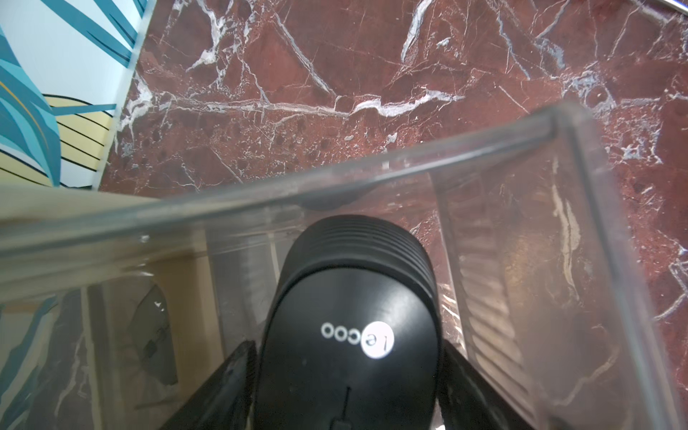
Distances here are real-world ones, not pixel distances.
[INFO] distance between the point at (182, 93) and the point at (63, 22): 13.3 centimetres
[INFO] foreground pick, the black mouse at (353, 283) vs the point at (409, 118): the black mouse at (353, 283)
[INFO] nearer to lens (the point at (182, 93) / the point at (339, 343)): the point at (339, 343)
[INFO] the point at (63, 22) z-depth: 26.8 centimetres
[INFO] d(the point at (342, 414), the black mouse at (353, 283)): 3.6 centimetres
[INFO] the point at (344, 92) depth: 26.6 centimetres
[INFO] the point at (306, 75) to the point at (339, 343) straight line: 27.4 centimetres
